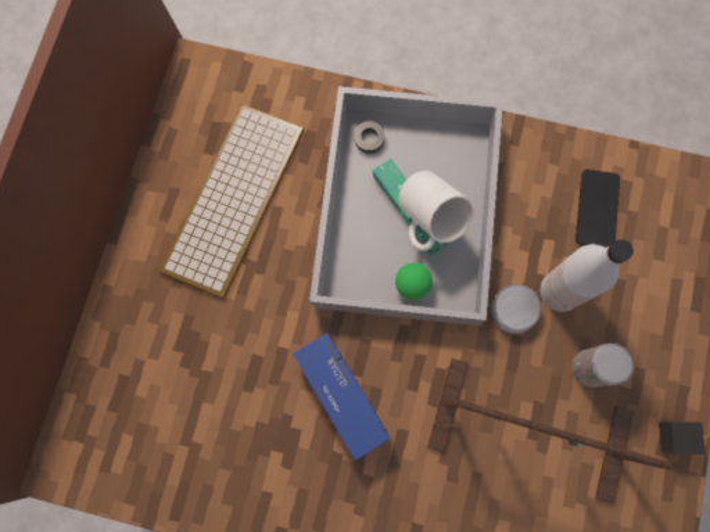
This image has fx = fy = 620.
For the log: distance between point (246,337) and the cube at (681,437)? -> 763 mm
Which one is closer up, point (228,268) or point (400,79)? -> point (228,268)
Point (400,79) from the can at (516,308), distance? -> 1178 mm
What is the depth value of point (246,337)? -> 1119 mm
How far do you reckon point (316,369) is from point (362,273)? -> 202 mm
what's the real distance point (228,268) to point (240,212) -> 107 mm
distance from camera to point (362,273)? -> 1130 mm
